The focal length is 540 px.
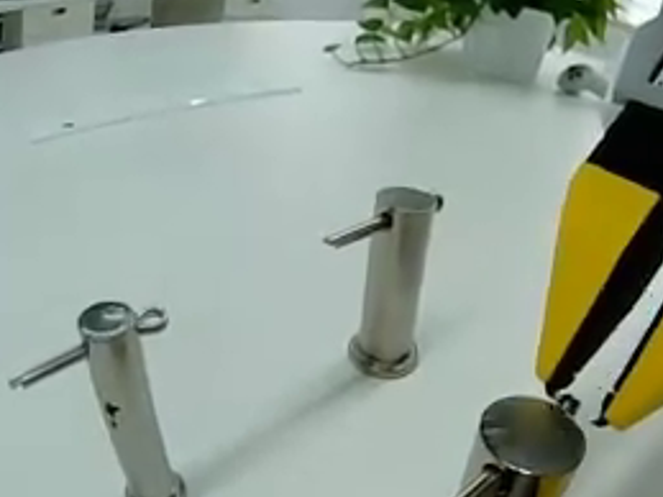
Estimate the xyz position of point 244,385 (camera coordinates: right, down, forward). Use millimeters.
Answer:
(-32, 47, 183)

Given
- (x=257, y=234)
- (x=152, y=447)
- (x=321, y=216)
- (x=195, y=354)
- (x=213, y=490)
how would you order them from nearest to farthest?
(x=152, y=447) → (x=213, y=490) → (x=195, y=354) → (x=257, y=234) → (x=321, y=216)

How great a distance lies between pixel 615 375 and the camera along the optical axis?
197 mm

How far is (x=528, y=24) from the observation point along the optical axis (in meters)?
0.727

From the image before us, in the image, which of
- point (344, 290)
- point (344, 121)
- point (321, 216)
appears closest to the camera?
point (344, 290)

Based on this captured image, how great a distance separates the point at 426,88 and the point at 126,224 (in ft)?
1.597

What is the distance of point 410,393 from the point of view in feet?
0.606

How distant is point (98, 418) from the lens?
0.163 metres

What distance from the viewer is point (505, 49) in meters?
0.765

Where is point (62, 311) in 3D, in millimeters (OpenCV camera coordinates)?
(-118, 23, 211)

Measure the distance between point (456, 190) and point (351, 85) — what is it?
1.020 ft

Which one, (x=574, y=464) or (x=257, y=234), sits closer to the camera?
(x=574, y=464)

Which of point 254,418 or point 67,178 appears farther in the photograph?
point 67,178

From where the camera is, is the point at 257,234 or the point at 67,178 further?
the point at 67,178

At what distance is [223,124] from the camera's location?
44.6cm

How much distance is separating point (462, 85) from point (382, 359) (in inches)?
24.15

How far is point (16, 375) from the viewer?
176mm

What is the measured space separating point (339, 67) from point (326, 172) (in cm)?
40.8

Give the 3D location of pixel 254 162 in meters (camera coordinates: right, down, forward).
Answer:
(-0.054, -0.059, 0.368)

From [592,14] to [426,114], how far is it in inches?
17.35

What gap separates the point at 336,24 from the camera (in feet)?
4.138

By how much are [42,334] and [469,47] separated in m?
0.759

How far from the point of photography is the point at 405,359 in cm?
19.5
